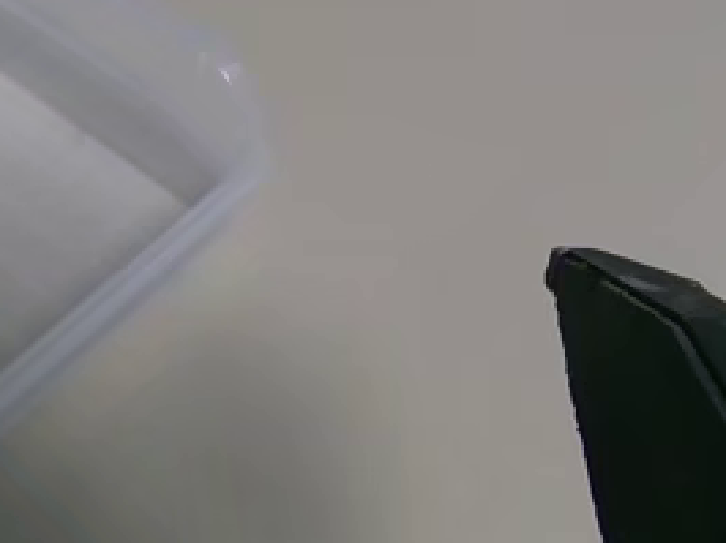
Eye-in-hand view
Would you say the surface at 697,418 sits under 7 in away from the camera? Reply YES or NO.
=> YES.
Looking at this photo, what's the depth of the surface at 391,189? Reply in plain English.
=> The surface at 391,189 sits 10.8 in from the camera.
Tell me: the surface at 94,484 or the surface at 61,102, which is nearer the camera? Reply in plain English.
=> Comparing how far the surface at 94,484 and the surface at 61,102 are from the camera, the nearer is the surface at 94,484.
Could you estimate how far the surface at 1,175 is from the camera? Reply in plain English.
=> Along the camera's viewing axis, the surface at 1,175 is 10.2 in out.
What's the distance from my viewpoint to the surface at 285,88? Reply in plain English.
=> The camera is separated from the surface at 285,88 by 11.5 in.
Range to the surface at 571,181? Reply in plain English.
=> Seen from the camera, the surface at 571,181 lies at a depth of 11.1 in.
